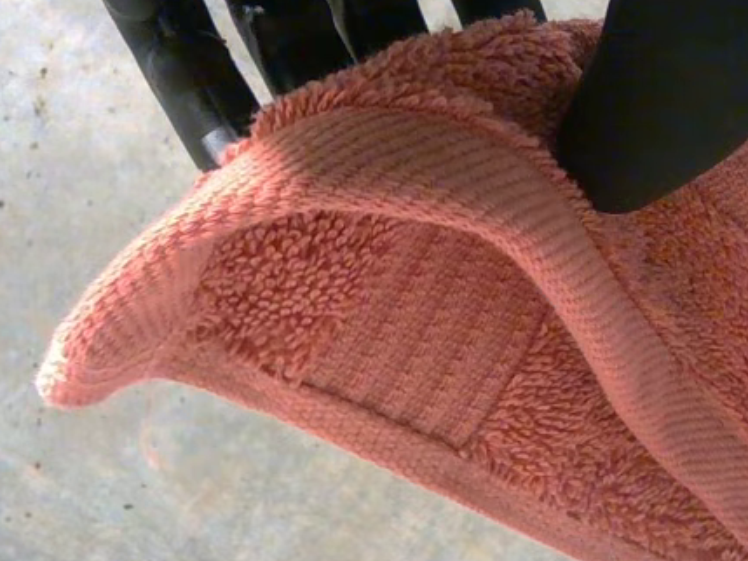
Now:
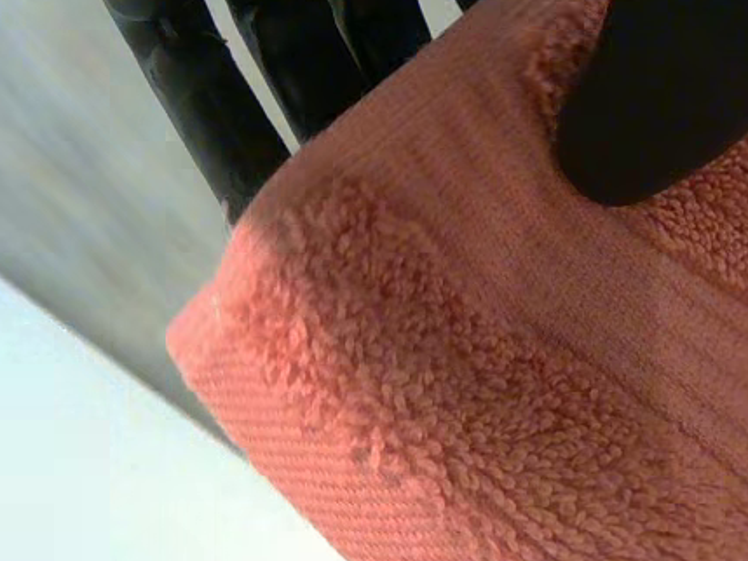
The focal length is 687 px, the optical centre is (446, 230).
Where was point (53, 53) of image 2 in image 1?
[174, 486]
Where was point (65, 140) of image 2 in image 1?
[188, 555]
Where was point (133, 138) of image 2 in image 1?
[242, 542]
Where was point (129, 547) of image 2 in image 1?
out of view
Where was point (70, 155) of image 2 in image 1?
out of view
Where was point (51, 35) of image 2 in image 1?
[172, 472]
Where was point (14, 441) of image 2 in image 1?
out of view
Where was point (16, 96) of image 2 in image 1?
[148, 527]
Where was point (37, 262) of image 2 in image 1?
out of view
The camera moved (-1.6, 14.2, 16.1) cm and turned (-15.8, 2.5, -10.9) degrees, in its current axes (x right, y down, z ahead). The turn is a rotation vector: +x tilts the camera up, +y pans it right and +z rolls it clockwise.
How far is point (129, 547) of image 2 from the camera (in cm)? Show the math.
Match in image 1: out of view, so can't triangulate
Depth by eye ≈ 40.3 cm
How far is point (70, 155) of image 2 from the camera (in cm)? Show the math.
Match in image 1: out of view, so can't triangulate
Depth by eye ≈ 53.5 cm
